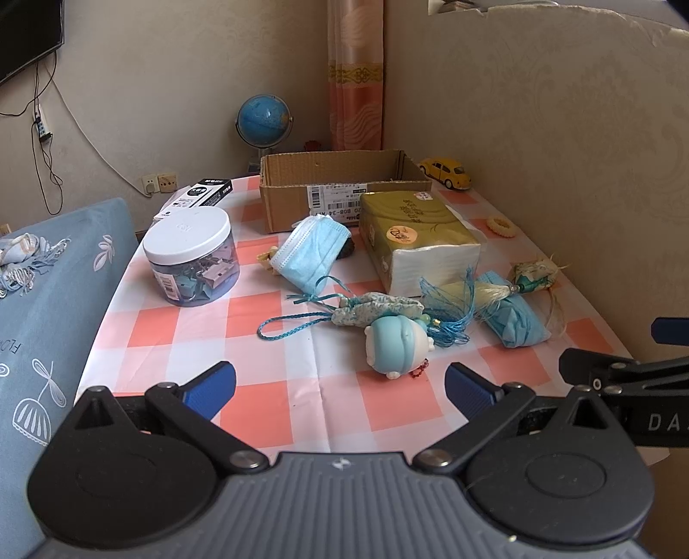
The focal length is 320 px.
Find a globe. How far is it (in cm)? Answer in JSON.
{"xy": [264, 119], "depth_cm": 103.1}
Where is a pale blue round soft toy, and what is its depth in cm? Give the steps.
Pixel: (398, 344)
Edges: (397, 316), (401, 374)
Apparent size = √((401 − 397)² + (374 − 316)²) = 58 px
Real size ≈ 4.4 cm
Depth = focal length × real size ÷ apparent size = 320 × 4.4 ÷ 58 = 24.3 cm
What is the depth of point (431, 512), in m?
0.045
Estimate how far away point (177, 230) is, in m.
0.304
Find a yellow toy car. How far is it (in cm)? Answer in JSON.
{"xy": [443, 169], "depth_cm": 54.8}
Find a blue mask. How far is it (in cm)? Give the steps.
Pixel: (309, 251)
Edges: (291, 234), (331, 265)
Apparent size = √((331 − 291)² + (265 − 234)²) = 51 px
Real size ≈ 5.1 cm
Depth = focal length × real size ÷ apparent size = 320 × 5.1 ÷ 51 = 32.0 cm
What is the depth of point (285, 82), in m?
1.115
